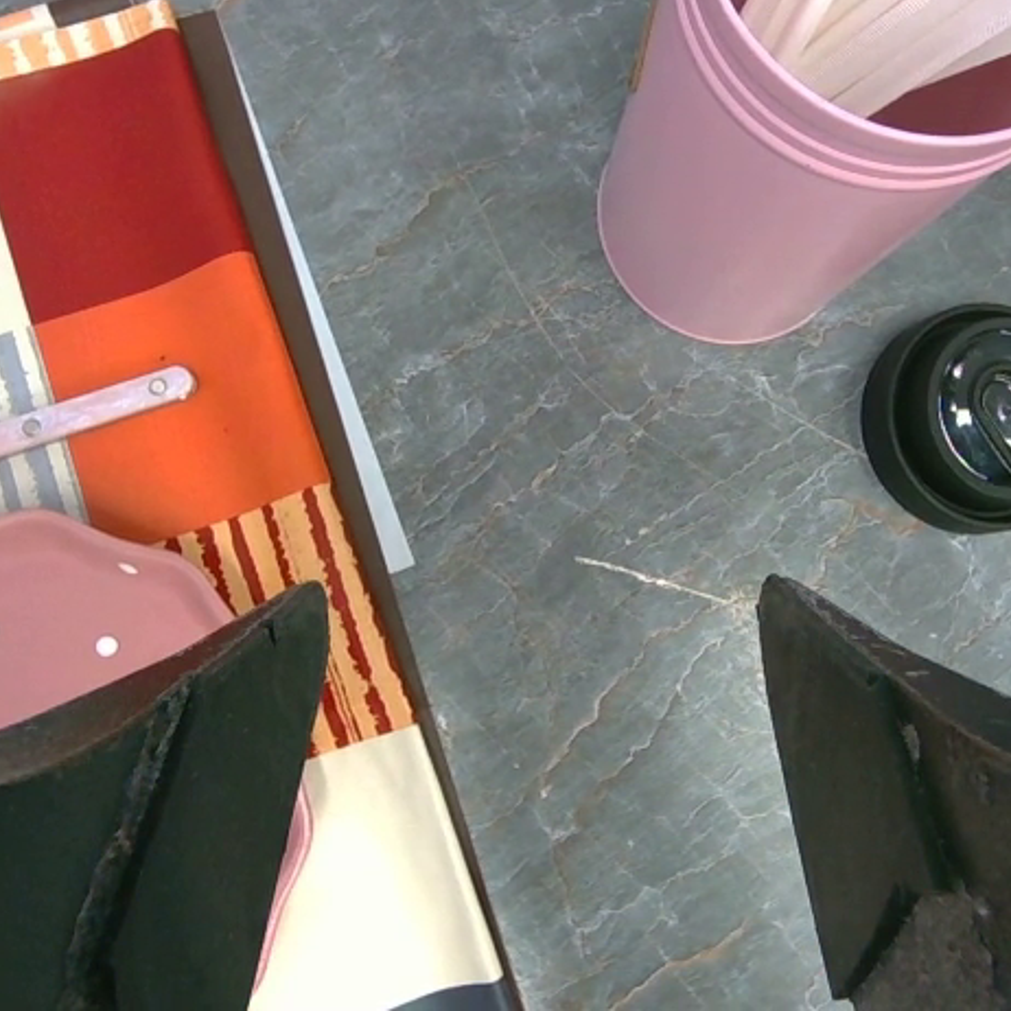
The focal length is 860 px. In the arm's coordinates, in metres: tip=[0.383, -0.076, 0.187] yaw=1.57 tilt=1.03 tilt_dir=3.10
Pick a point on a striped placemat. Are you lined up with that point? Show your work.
Striped placemat: at (243, 366)
Where the gripper would land if lowered straight down: (517, 609)
Error right in the image ~ -0.101 m
Error up in the image ~ 0.089 m
Image right, in the arm's axes = (cos(yaw), sin(yaw)) = (cos(1.57), sin(1.57)) = (0.001, 1.000)
Image up, in the arm's axes = (-sin(yaw), cos(yaw)) = (-1.000, 0.001)
Move = error right * image right + error up * image up = -0.101 * (0.001, 1.000) + 0.089 * (-1.000, 0.001) = (-0.089, -0.101) m
New position = tip + move = (0.383, -0.076) + (-0.089, -0.101) = (0.294, -0.177) m
Length of the move = sqrt((-0.089)**2 + (-0.101)**2) = 0.135 m
Lined up (within 0.02 m)? 0.135 >= 0.02, so no
